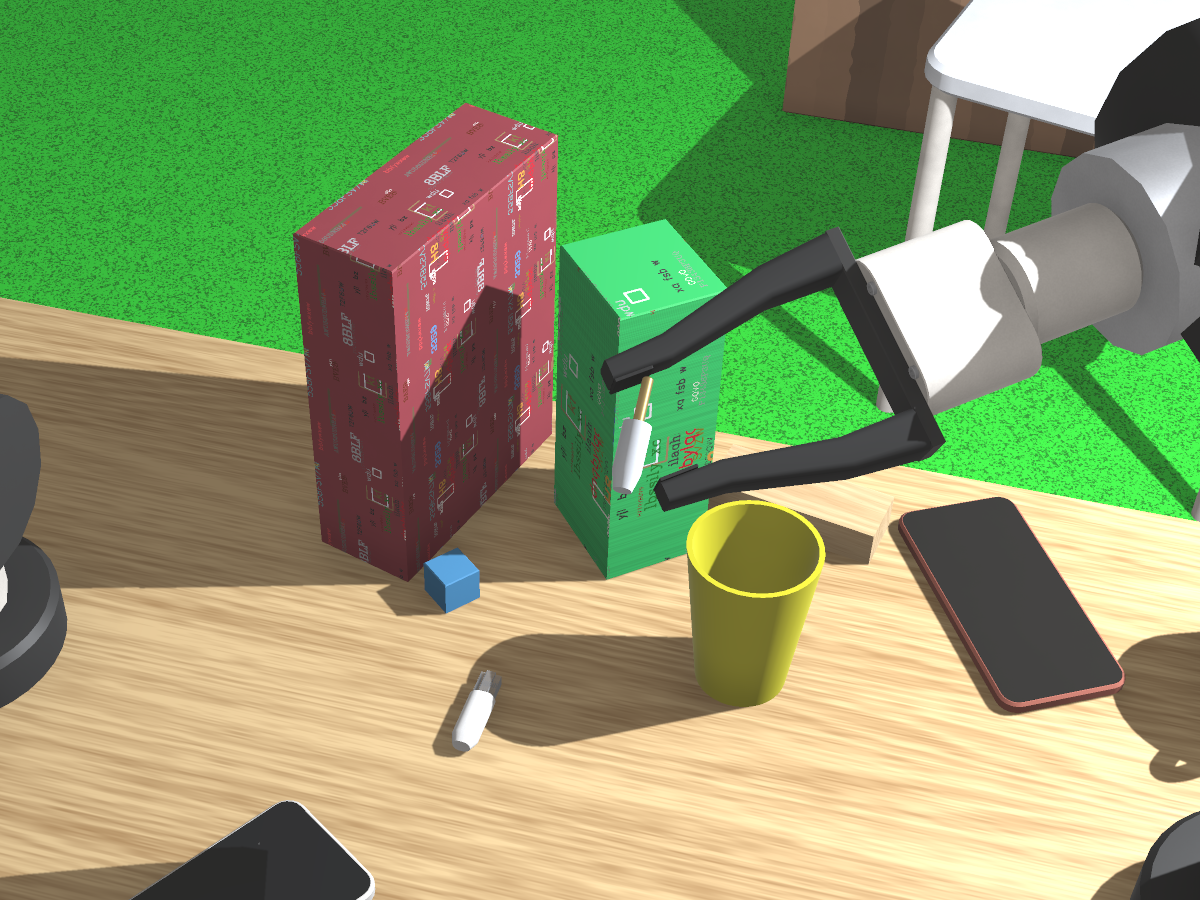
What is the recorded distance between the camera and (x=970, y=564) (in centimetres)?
106.3

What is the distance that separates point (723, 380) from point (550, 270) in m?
1.13

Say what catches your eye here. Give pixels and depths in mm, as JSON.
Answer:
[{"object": "plug", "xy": [476, 711], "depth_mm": 961}, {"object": "cup", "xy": [747, 624], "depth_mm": 930}]

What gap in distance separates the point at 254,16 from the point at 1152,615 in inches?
83.00

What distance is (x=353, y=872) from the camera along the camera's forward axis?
886mm

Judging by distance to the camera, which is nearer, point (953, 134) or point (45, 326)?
point (45, 326)

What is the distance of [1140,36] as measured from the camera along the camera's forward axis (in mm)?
1898

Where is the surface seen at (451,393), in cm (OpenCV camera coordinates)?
(-8.3, -3.2, 100.6)

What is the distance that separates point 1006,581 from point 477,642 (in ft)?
1.02

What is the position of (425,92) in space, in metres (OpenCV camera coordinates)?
(-0.258, -0.528, 2.655)

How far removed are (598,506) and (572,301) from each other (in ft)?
0.41

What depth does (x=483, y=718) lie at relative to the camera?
37.82 inches

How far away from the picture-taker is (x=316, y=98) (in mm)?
2631

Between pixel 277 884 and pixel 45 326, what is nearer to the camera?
pixel 277 884

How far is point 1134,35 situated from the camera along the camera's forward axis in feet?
6.23

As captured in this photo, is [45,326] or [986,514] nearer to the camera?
[986,514]

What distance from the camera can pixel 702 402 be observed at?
3.266 feet

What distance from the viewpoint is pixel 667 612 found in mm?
1037
